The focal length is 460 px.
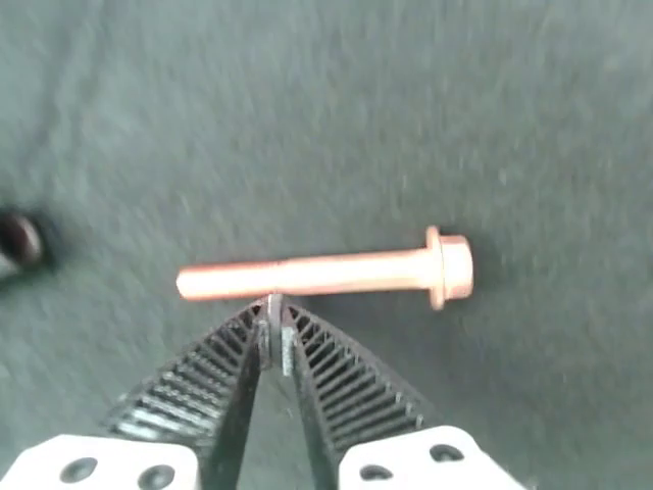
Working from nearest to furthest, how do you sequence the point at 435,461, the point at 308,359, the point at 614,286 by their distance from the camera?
the point at 435,461
the point at 308,359
the point at 614,286

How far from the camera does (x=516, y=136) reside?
0.138 metres

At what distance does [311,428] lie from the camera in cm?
9.5

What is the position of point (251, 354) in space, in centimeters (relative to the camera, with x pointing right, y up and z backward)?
(-1.6, -2.9, -11.2)

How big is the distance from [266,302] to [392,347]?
0.175 feet

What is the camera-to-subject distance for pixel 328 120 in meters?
0.142

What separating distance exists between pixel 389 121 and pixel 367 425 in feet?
0.290

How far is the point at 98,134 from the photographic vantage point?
14.9 centimetres

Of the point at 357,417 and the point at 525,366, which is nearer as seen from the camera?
the point at 357,417

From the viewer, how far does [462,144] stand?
0.459 feet

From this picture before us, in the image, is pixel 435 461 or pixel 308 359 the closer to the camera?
pixel 435 461

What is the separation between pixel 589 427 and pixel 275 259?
4.95 inches

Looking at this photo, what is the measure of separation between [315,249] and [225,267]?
3.1 cm

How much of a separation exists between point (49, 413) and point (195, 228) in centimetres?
10.3

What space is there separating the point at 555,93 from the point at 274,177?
0.282 feet

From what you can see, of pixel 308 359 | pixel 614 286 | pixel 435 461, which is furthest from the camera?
pixel 614 286

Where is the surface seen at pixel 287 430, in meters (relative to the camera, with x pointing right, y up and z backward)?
(-0.011, -0.074, -0.177)

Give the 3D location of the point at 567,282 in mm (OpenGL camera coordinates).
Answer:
(80, -15, -150)

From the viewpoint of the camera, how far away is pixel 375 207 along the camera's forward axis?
0.486ft

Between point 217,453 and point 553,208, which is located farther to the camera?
point 553,208

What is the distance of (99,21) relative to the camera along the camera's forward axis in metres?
0.139

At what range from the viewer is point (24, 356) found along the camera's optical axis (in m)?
0.178

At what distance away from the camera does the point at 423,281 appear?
141 mm
